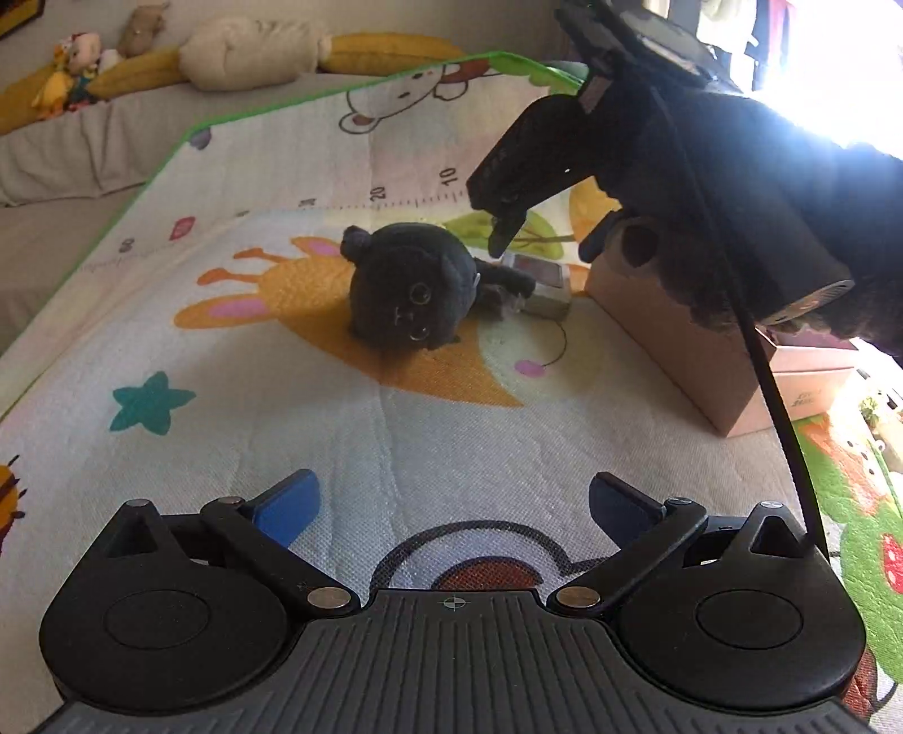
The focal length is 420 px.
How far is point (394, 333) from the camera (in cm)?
21.3
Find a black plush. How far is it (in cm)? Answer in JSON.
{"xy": [415, 281], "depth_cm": 20.5}
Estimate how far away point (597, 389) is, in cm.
24.6
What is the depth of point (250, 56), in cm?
71.4
